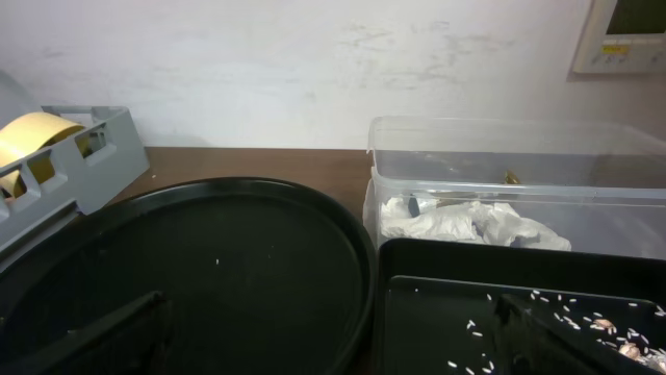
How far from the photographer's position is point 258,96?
59.0 centimetres

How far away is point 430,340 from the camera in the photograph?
0.271 m

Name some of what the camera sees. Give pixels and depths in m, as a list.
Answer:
- black tray [437, 302]: 0.303 m

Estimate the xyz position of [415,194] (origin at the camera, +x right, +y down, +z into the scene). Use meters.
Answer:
(0.074, 0.007, 0.294)

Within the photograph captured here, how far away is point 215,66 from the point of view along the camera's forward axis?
569 mm

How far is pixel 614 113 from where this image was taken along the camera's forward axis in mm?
554

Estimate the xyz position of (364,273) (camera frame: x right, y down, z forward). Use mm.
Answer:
(34, 85, 331)

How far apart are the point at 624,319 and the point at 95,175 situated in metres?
0.604

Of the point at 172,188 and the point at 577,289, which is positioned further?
the point at 172,188

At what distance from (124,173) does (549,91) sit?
68.3 cm

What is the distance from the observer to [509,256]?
30.8 cm

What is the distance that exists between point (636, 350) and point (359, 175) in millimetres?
363

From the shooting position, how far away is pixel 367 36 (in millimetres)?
528

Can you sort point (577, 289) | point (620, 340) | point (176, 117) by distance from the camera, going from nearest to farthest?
point (620, 340) < point (577, 289) < point (176, 117)

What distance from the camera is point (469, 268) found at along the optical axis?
0.318 meters

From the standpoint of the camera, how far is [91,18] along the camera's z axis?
549 millimetres

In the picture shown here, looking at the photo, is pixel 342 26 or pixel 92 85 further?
pixel 92 85

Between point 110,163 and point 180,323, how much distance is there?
305 millimetres
